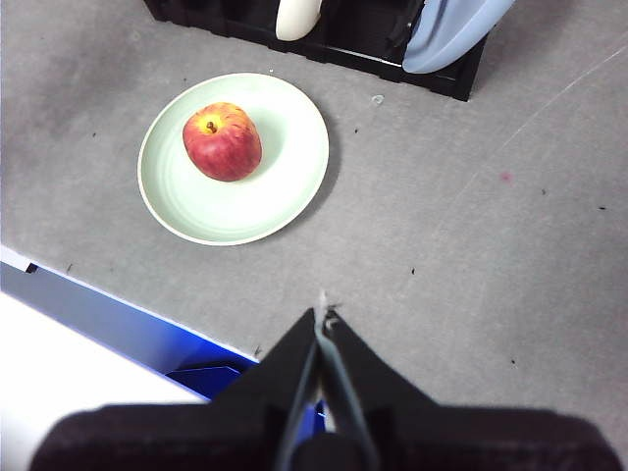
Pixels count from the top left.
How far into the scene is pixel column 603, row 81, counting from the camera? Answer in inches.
18.2 inches
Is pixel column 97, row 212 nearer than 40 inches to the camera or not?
yes
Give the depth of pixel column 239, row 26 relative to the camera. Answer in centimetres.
51.9 centimetres
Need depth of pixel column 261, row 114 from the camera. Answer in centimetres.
49.4 centimetres
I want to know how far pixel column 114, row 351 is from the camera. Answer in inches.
16.8 inches
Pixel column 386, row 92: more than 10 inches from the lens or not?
yes
